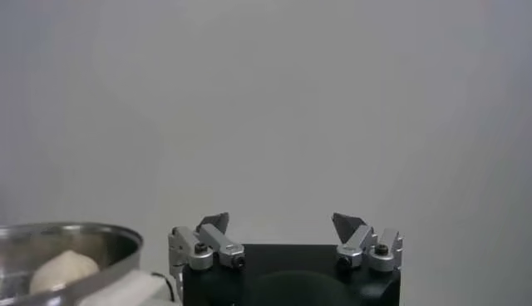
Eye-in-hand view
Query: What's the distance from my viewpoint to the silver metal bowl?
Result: From the lens, the silver metal bowl is about 42.4 cm away.
